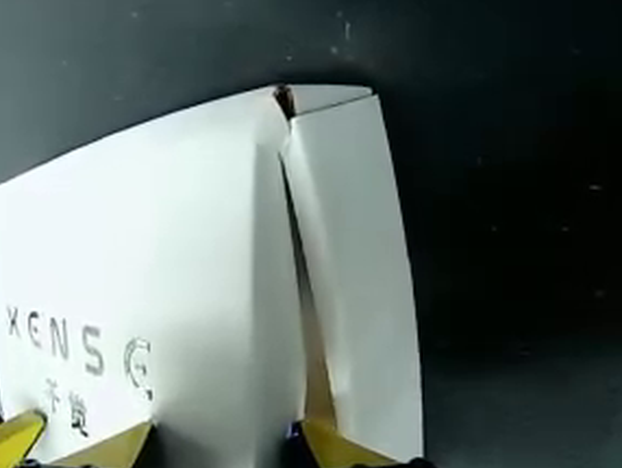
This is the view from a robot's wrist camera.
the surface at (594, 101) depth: 8.7cm
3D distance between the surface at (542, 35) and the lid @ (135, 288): 11.6cm
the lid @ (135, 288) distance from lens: 10.9cm
